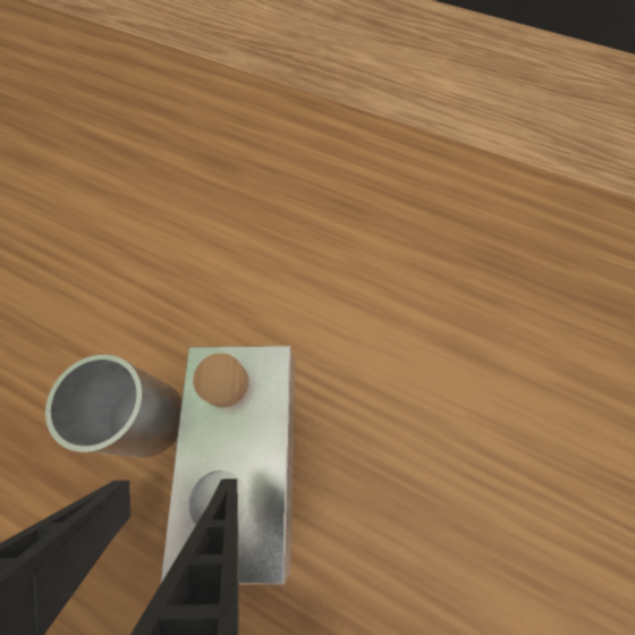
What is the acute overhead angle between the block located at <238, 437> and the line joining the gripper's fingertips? 89°
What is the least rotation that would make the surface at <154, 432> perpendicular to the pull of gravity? 90°
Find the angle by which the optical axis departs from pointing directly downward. 21°
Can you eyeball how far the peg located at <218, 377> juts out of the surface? 0.4 inches
